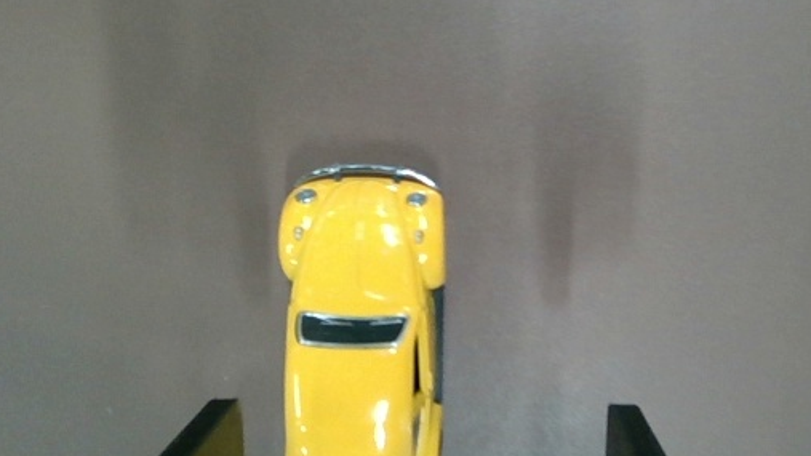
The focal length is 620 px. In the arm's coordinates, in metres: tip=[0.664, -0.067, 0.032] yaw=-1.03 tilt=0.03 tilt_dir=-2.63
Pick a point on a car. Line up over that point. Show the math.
Car: at (359, 348)
Where the gripper would land: (430, 414)
Gap right in the image ≈ -0.017 m
Gap up in the image ≈ 0.023 m
Image right, in the arm's axes = (cos(yaw), sin(yaw)) = (cos(-1.03), sin(-1.03)) = (0.515, -0.857)
Image up, in the arm's axes = (-sin(yaw), cos(yaw)) = (0.857, 0.515)
Move = gap right × image right + gap up × image up = -0.017 × (0.515, -0.857) + 0.023 × (0.857, 0.515) = (0.011, 0.026) m
Goal = tip + move = (0.664, -0.067) + (0.011, 0.026) = (0.675, -0.041) m
Length of the move = √(0.011² + 0.026²) = 0.028 m
Lined up already (within 0.02 m)? 0.028 ≥ 0.02, so no
